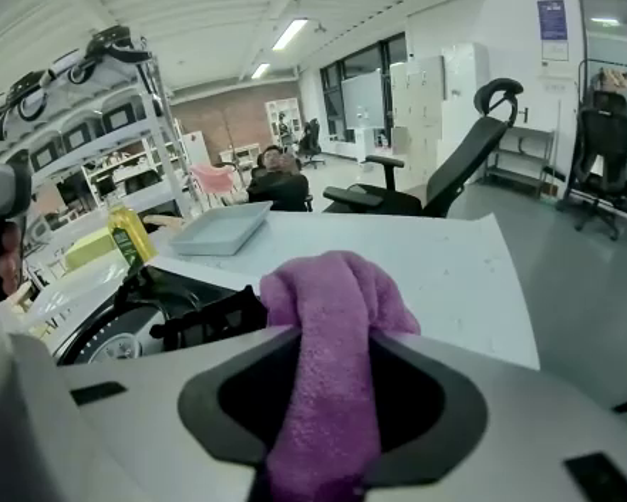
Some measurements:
Query: closer to camera: the spot at (461, 175) or the purple cloth located at (334, 310)?
Result: purple cloth located at (334, 310)
Query: Tell me how far into the scene the spot at (337, 242) sits, measured from the camera. Use centimetres. Just the number.
Result: 35.4
Query: What's the z-distance of the spot at (216, 43) from the camera? Use centimetres. Just the number.
Result: 248.7
Query: please estimate depth for the spot at (384, 111)
Use centimetres. Just the number.
Result: 358.0
Query: is the camera less than 20 cm away from the spot at (378, 334)
Result: Yes
